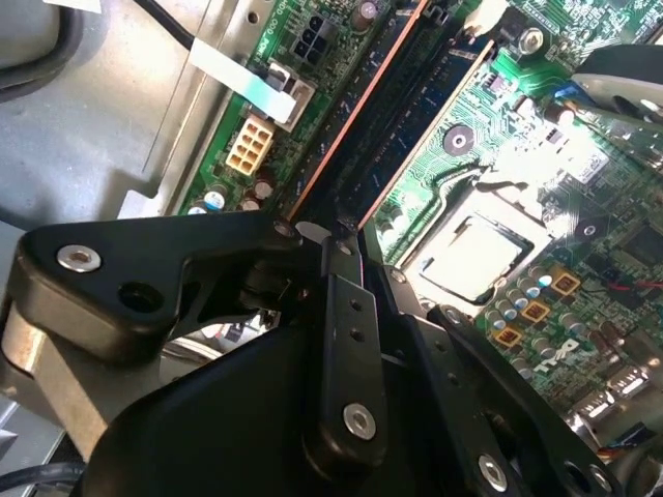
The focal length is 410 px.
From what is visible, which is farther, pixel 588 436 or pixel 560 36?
pixel 588 436

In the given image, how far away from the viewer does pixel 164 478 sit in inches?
1.96

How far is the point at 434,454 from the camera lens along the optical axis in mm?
70

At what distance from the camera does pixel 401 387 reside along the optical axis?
85mm

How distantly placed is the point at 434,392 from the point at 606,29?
0.141m

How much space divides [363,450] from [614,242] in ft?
0.579

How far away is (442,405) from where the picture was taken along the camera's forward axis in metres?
0.074

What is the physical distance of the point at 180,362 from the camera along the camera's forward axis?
216 millimetres

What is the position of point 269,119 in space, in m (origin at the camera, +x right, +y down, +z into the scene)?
(-0.021, -0.045, 0.144)

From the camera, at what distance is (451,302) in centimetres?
19.0

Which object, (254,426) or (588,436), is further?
(588,436)

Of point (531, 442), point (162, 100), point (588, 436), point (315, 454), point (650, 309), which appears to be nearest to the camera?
point (315, 454)

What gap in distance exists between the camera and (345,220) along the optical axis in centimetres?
14.3

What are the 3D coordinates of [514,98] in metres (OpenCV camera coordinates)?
(0.068, -0.055, 0.149)

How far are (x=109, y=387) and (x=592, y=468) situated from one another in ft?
0.298

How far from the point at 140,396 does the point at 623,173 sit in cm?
18.8

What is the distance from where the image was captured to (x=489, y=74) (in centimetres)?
14.5

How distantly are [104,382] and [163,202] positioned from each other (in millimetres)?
125

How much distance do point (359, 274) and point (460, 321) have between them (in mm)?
33

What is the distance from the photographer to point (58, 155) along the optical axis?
6.74 inches

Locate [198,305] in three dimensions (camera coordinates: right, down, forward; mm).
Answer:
(-30, 13, 94)

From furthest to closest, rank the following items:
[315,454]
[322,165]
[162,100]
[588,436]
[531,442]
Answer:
1. [588,436]
2. [162,100]
3. [322,165]
4. [531,442]
5. [315,454]

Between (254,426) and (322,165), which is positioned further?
(322,165)
